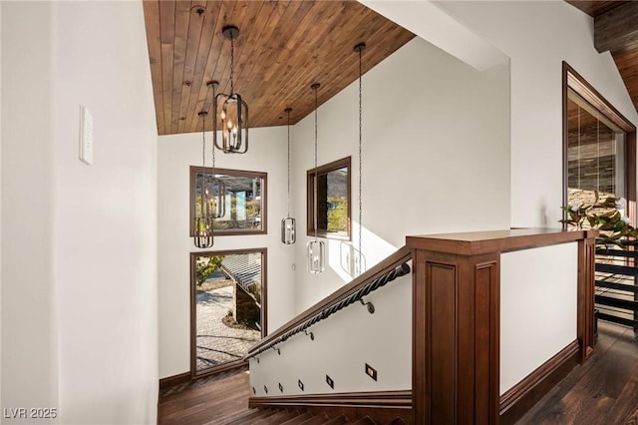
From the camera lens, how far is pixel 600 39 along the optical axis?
323 cm

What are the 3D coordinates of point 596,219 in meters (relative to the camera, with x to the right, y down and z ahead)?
(2.10, 0.06, 2.39)

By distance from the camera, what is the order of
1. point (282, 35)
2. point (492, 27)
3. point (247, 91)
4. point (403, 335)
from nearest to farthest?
point (403, 335), point (492, 27), point (282, 35), point (247, 91)

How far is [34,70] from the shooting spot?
539 mm

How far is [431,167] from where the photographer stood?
125 inches

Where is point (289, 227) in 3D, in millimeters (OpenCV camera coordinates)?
(-492, 258, 5266)

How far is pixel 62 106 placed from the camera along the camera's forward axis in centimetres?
61

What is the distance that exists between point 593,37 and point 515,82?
186 centimetres

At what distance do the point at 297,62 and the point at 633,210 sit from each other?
482 cm

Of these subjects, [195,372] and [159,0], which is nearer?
[159,0]

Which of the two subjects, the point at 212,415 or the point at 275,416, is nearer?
the point at 275,416

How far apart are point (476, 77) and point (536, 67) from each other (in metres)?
0.44

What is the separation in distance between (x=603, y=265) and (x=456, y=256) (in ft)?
8.29

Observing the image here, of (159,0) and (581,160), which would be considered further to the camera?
(581,160)

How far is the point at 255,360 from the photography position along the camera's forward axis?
4.51 metres

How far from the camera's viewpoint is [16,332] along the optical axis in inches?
21.0

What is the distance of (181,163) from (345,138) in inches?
106

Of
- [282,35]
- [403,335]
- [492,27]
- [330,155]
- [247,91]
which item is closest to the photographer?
[403,335]

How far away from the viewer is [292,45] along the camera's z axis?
2930mm

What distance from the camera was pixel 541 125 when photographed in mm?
2572

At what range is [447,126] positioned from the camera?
2.97 metres

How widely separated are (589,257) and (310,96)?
3.82 m

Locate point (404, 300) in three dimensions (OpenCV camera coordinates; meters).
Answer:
(0.45, 0.47, 1.66)
